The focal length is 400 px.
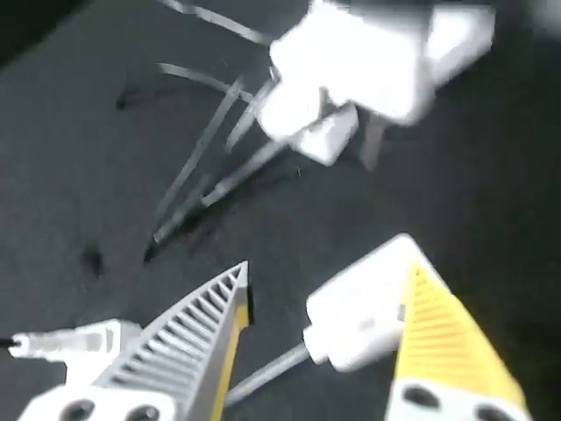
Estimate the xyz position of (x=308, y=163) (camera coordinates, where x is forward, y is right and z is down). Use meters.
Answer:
(0.205, 0.019, -0.021)

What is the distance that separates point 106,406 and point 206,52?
0.797 ft

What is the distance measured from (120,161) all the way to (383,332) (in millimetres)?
192

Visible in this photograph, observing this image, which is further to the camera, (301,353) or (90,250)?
(90,250)

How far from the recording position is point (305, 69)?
189mm

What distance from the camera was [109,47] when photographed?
1.029 feet

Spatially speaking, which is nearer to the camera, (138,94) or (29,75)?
(138,94)

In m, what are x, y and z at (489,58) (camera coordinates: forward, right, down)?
(0.192, 0.105, -0.070)

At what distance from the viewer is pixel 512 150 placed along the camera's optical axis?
0.561 ft

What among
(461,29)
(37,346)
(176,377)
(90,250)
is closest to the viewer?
(176,377)

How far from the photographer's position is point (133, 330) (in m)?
0.193

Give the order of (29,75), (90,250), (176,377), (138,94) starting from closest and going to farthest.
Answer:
(176,377)
(90,250)
(138,94)
(29,75)

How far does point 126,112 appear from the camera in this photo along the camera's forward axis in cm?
27.4

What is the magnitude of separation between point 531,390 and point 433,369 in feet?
0.290

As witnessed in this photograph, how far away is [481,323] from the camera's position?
0.150 metres

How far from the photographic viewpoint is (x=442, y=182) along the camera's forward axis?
0.176 meters

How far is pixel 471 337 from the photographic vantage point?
84mm

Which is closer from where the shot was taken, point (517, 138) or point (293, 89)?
point (517, 138)

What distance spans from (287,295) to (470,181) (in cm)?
9.4

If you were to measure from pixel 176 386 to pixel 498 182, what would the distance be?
0.497 ft

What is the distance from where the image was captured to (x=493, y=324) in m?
0.148

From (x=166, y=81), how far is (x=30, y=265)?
14.6 centimetres

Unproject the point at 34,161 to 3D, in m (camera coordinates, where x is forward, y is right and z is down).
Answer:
(0.288, -0.170, -0.031)
